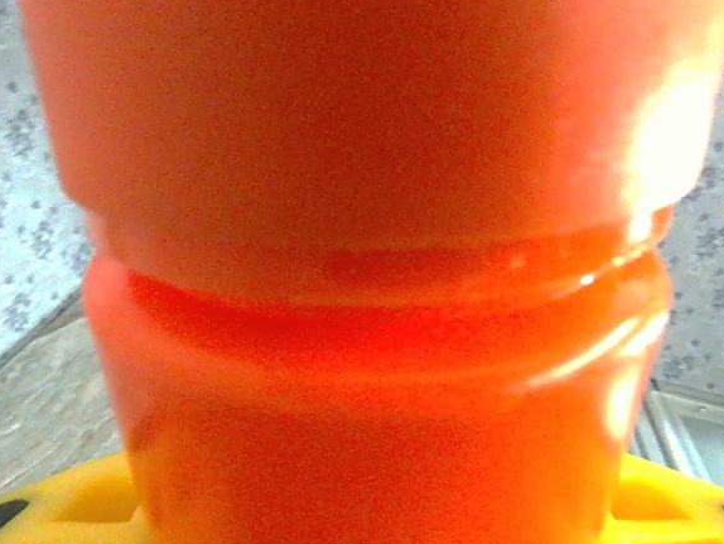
The scene depth at the point at (116, 241) is 5.0 centimeters.
The depth of the point at (433, 249) is 4.5 centimeters.
The estimated distance from the point at (116, 241) to the point at (196, 241) is 1.0 centimeters.
Measured in 3D, the distance from the point at (672, 0) to the point at (433, 249) is 2.8 centimeters.
Ranking the point at (70, 356) and the point at (37, 538) by depth, the farther comes out as the point at (70, 356).
The point at (672, 0) lies at roughly 4.0 centimeters from the camera.
